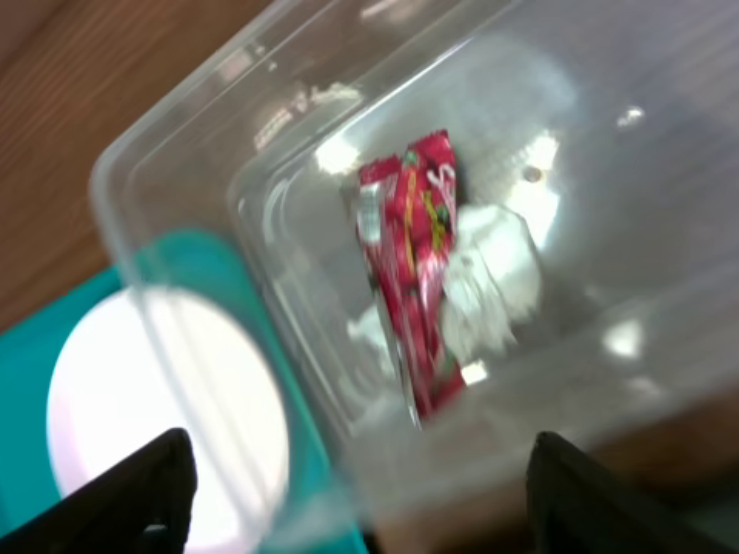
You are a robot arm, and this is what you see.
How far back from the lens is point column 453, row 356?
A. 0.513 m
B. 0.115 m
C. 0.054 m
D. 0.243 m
D.
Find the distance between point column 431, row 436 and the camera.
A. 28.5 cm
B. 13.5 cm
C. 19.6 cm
A.
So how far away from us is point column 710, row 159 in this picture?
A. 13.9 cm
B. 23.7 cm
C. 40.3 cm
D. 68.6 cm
B.
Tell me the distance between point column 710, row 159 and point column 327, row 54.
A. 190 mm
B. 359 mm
A.
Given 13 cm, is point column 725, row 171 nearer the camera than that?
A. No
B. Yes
A.
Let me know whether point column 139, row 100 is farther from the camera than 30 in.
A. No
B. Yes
A.
